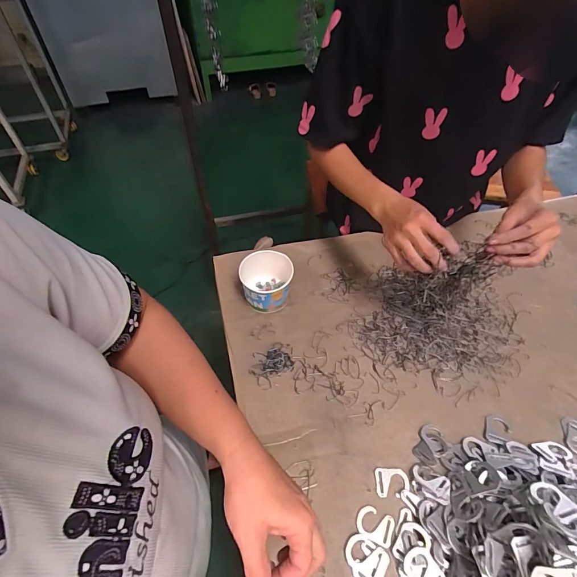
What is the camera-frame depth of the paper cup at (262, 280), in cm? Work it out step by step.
Opposite edges: (266, 249), (266, 312)
Actual span across the view: about 11.3 cm
Span in the image = 312 - 249 = 63 px
Focal length: about 350 px
Distance from the camera = focal length * actual span / span in the image = 350 * 11.3 / 63 = 62.8 cm
